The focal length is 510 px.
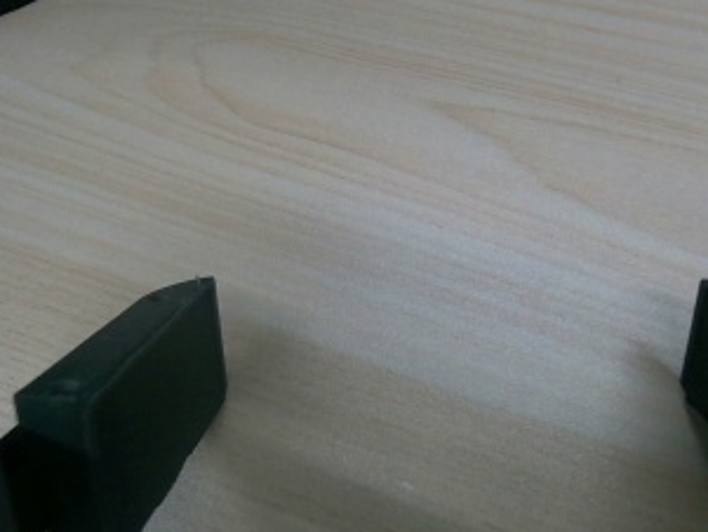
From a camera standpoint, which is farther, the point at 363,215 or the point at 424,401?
the point at 363,215

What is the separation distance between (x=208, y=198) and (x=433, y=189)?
0.174 feet

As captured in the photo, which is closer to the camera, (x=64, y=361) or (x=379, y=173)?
(x=64, y=361)

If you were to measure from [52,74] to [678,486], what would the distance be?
0.179m

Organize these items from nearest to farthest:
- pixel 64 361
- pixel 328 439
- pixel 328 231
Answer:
pixel 64 361, pixel 328 439, pixel 328 231

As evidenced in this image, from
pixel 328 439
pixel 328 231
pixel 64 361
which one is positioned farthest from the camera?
pixel 328 231

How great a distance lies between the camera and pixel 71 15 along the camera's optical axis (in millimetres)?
161

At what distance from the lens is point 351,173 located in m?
0.124

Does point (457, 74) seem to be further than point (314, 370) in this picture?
Yes

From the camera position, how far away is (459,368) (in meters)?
0.099

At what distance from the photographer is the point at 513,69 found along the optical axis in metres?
0.135

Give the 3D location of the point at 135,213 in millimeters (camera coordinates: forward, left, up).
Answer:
(124, 50, 12)

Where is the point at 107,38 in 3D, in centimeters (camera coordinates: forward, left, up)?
(15.4, 7.0, 6.5)

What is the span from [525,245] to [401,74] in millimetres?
60

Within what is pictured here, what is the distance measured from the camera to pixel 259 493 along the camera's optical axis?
0.093m

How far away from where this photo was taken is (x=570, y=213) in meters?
0.113

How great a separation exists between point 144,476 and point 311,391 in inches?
1.53

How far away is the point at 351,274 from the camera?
111 mm

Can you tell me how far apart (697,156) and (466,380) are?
8.1 cm

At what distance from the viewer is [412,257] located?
112 millimetres

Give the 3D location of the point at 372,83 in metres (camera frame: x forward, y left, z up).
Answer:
(0.137, -0.005, 0.049)

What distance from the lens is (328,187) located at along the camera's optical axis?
122mm

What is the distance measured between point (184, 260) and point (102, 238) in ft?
0.068
